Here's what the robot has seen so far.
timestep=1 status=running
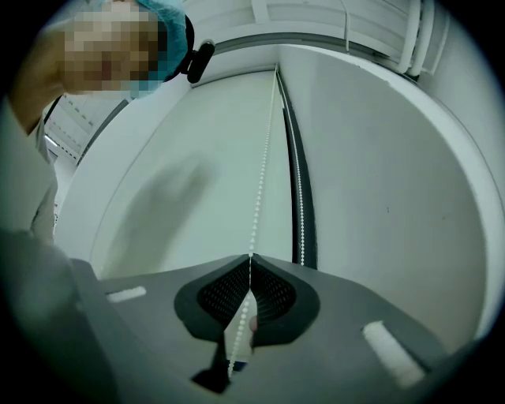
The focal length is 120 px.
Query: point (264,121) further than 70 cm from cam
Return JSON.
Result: {"answer": false}
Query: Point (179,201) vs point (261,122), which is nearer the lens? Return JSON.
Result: {"answer": "point (179,201)"}
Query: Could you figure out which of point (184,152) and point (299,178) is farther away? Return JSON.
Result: {"answer": "point (184,152)"}
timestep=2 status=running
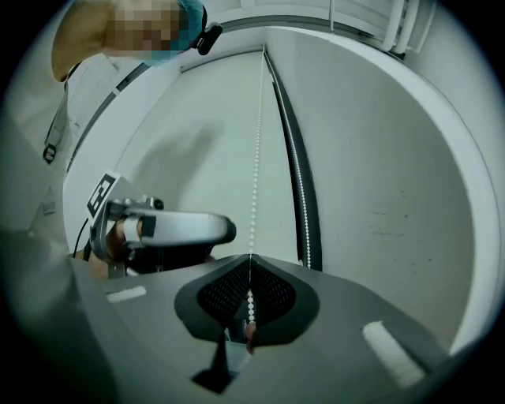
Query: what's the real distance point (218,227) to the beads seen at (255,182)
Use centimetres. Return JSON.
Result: {"answer_cm": 20.2}
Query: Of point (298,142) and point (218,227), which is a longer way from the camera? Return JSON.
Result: {"answer": "point (298,142)"}
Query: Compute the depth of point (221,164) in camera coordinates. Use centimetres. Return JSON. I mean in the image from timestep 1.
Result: {"answer_cm": 33.5}
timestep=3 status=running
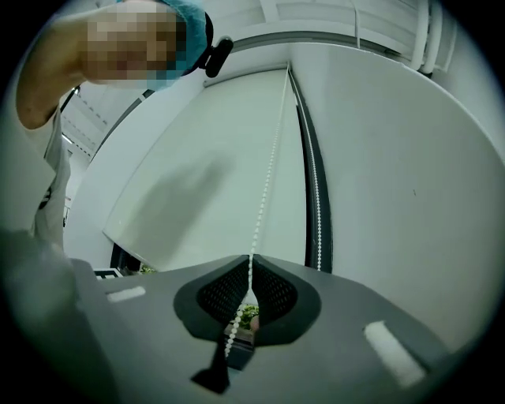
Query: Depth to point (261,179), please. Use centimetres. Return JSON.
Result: {"answer_cm": 30.0}
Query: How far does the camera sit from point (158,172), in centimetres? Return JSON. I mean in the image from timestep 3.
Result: {"answer_cm": 39.9}
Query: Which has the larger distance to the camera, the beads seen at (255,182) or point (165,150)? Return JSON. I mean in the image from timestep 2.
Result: {"answer": "point (165,150)"}
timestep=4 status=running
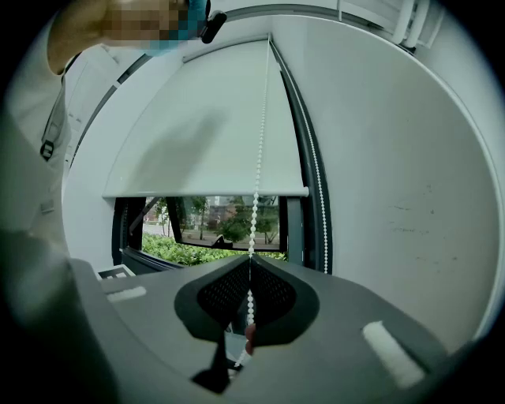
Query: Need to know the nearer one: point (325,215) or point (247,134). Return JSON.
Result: {"answer": "point (325,215)"}
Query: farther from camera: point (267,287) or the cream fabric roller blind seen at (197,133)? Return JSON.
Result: {"answer": "cream fabric roller blind seen at (197,133)"}
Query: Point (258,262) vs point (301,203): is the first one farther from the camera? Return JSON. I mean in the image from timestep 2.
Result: {"answer": false}
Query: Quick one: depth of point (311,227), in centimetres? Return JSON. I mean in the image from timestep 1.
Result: {"answer_cm": 22.1}
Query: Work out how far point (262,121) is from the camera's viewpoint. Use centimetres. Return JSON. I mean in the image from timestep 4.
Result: {"answer_cm": 30.2}
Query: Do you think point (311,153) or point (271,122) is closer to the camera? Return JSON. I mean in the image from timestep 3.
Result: {"answer": "point (311,153)"}
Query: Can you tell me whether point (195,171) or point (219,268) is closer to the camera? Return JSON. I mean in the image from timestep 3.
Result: {"answer": "point (219,268)"}
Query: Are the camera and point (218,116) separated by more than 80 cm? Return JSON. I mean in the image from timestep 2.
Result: {"answer": false}
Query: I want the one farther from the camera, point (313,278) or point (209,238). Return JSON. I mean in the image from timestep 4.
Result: {"answer": "point (209,238)"}
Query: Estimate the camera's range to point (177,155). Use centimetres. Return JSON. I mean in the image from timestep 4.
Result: {"answer_cm": 29.3}
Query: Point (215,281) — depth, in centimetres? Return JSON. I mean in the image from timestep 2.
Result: {"answer_cm": 6.2}
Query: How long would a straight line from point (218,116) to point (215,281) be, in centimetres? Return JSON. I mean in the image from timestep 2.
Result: {"answer_cm": 46.7}
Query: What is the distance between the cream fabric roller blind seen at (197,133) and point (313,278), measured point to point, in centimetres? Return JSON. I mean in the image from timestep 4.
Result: {"answer_cm": 39.6}
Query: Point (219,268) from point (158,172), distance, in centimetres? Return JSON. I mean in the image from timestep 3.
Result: {"answer_cm": 50.9}
